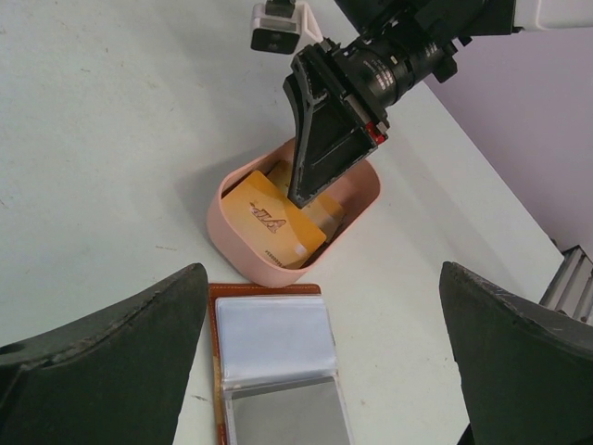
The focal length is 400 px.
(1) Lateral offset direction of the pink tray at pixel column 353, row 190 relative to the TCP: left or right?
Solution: right
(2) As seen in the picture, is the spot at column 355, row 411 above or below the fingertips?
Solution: below
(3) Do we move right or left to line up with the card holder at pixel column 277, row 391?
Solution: left
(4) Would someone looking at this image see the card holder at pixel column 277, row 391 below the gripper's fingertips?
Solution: yes
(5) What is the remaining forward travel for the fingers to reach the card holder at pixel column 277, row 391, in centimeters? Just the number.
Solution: 0.9
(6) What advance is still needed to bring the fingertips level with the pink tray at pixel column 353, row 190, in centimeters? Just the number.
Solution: 21.6
